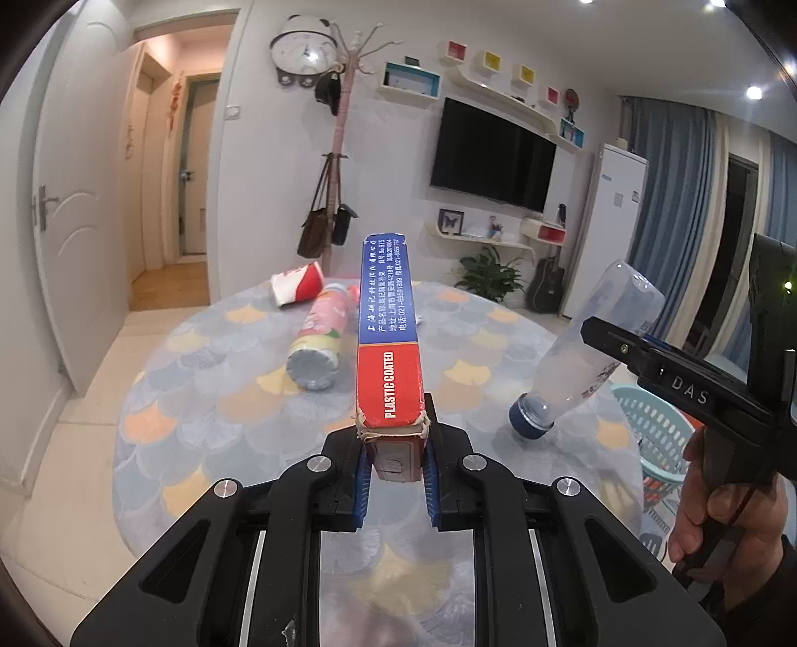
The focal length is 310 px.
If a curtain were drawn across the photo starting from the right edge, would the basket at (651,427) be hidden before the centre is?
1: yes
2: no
1
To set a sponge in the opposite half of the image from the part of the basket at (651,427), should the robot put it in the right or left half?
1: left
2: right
1
